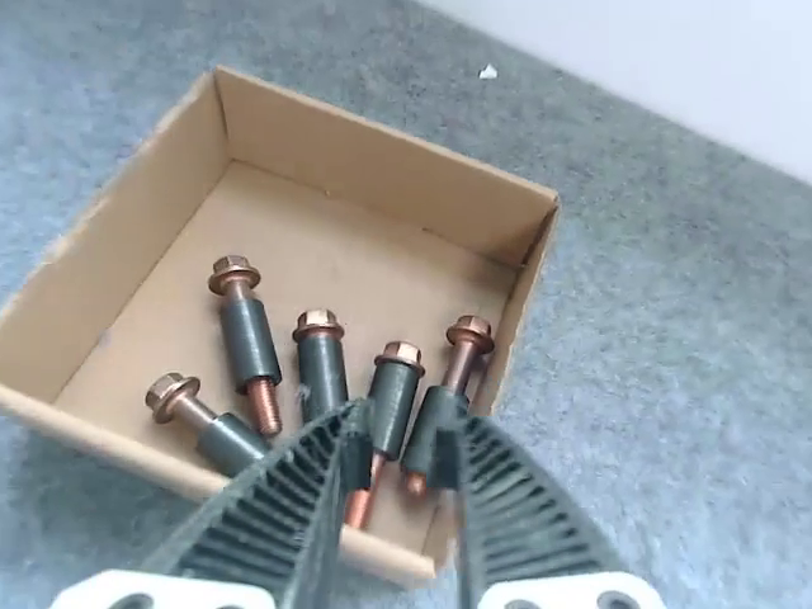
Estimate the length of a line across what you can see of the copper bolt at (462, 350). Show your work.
True span ≈ 3.1 cm
Opposite edges: (441, 382), (484, 319)
Span in the image = √((484 − 441)² + (382 − 319)²) = 76 px
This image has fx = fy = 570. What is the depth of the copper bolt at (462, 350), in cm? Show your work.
Depth = focal length × true span ÷ span in the image = 570 × 3.1 ÷ 76 = 23.2 cm
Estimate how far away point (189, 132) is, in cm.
23.5
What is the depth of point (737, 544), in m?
0.22
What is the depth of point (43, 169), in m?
0.27
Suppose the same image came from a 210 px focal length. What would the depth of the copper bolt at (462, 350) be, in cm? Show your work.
Depth = focal length × true span ÷ span in the image = 210 × 3.1 ÷ 76 = 8.6 cm
